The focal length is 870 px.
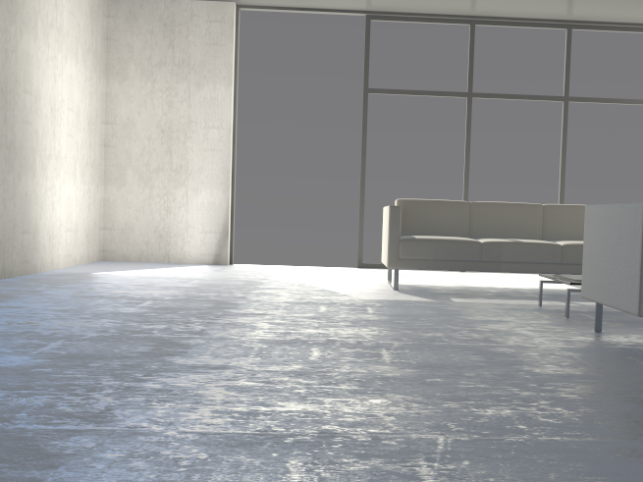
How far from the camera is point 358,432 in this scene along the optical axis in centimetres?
200

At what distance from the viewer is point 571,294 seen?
240 inches

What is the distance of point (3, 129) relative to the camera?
5970mm

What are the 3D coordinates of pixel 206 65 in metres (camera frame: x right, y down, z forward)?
(-1.08, -1.67, 8.41)

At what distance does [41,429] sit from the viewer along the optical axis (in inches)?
77.8

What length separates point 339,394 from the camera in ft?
7.99

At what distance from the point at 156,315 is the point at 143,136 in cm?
455

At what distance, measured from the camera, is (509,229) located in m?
6.62

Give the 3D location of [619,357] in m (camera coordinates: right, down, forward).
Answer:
(1.13, 0.44, 3.23)

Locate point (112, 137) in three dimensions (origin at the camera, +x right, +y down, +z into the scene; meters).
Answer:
(-1.98, -0.98, 8.45)

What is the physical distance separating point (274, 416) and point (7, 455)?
2.08 feet

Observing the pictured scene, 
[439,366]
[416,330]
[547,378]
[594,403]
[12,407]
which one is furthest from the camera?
[416,330]

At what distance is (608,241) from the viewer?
3.64 meters

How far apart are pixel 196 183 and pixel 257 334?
4997mm

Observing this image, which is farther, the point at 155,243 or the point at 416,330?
the point at 155,243

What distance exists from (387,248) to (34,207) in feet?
8.67

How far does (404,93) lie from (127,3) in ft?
9.07

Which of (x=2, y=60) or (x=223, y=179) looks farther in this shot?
(x=223, y=179)

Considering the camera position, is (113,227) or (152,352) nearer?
(152,352)

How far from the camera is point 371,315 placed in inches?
175

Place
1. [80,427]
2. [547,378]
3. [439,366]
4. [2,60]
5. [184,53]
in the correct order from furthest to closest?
1. [184,53]
2. [2,60]
3. [439,366]
4. [547,378]
5. [80,427]

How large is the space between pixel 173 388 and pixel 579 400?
1150mm

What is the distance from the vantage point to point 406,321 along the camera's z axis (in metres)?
4.22
